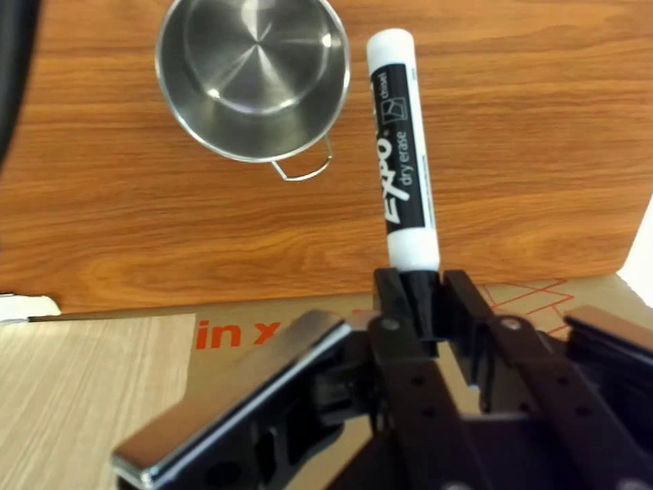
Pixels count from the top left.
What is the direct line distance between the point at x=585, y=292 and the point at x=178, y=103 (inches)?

15.0 inches

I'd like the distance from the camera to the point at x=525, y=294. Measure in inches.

17.5 inches

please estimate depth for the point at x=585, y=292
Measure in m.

0.448 metres

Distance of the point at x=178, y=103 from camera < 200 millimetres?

no

